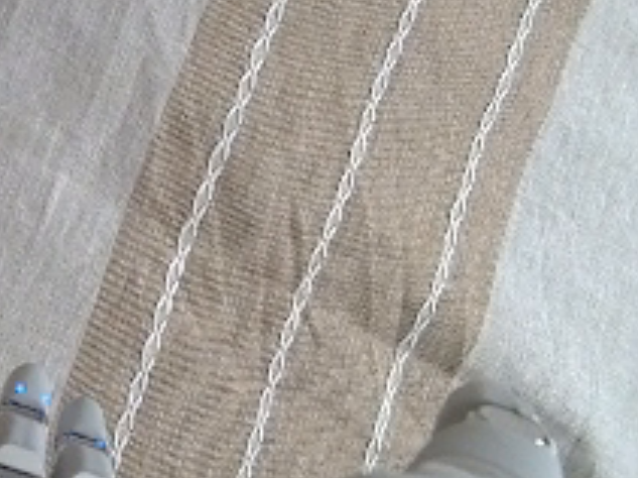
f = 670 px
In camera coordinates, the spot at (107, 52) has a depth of 521 mm.
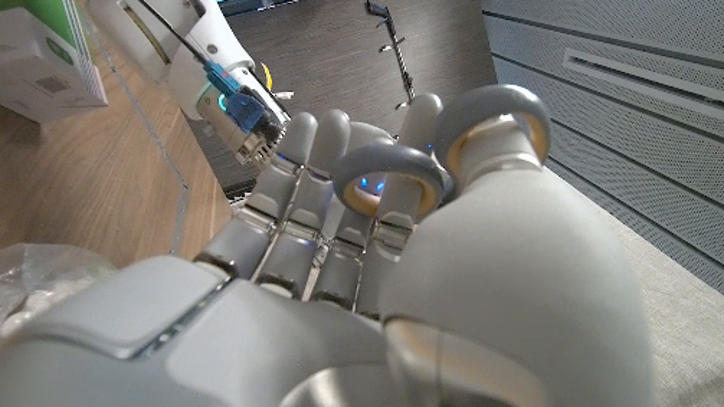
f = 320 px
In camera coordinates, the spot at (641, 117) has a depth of 1260 mm.
